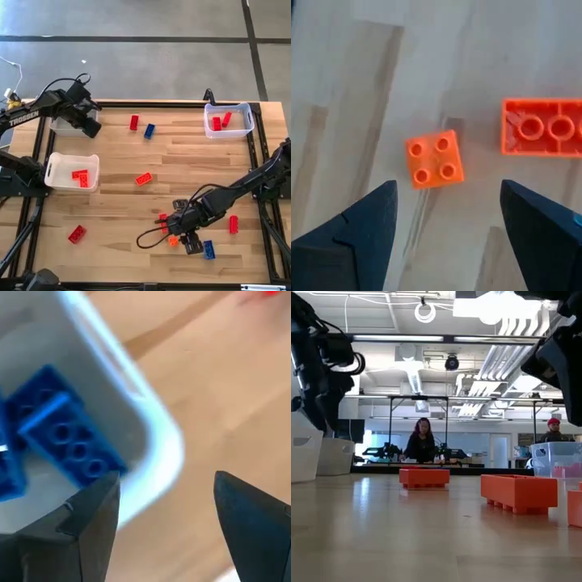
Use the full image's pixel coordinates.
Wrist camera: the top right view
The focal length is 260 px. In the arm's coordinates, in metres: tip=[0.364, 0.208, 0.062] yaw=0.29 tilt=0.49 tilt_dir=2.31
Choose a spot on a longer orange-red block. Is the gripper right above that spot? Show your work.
Longer orange-red block: at (565, 127)
Where the gripper would land: (465, 181)
Gap right in the image ~ 0.057 m
Gap up in the image ~ 0.032 m
Image right, in the arm's axes = (cos(yaw), sin(yaw)) = (cos(0.29), sin(0.29)) = (0.958, 0.286)
Image up, in the arm's axes = (-sin(yaw), cos(yaw)) = (-0.286, 0.958)
Move = gap right * image right + gap up * image up = 0.057 * (0.958, 0.286) + 0.032 * (-0.286, 0.958) = (0.045, 0.047) m
Goal = tip + move = (0.364, 0.208) + (0.045, 0.047) = (0.409, 0.255) m
Distance to move = sqrt(0.045**2 + 0.047**2) = 0.065 m
Lined up (within 0.02 m)? 0.065 >= 0.02, so no
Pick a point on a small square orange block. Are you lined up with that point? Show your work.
Small square orange block: at (435, 159)
Where the gripper would land: (465, 181)
Gap right in the image ~ -0.017 m
Gap up in the image ~ 0.014 m
Image right, in the arm's axes = (cos(yaw), sin(yaw)) = (cos(0.29), sin(0.29)) = (0.958, 0.286)
Image up, in the arm's axes = (-sin(yaw), cos(yaw)) = (-0.286, 0.958)
Move = gap right * image right + gap up * image up = -0.017 * (0.958, 0.286) + 0.014 * (-0.286, 0.958) = (-0.020, 0.009) m
Goal = tip + move = (0.364, 0.208) + (-0.020, 0.009) = (0.344, 0.217) m
Distance to move = sqrt((-0.020)**2 + 0.009**2) = 0.022 m
Lined up (within 0.02 m)? 0.022 >= 0.02, so no
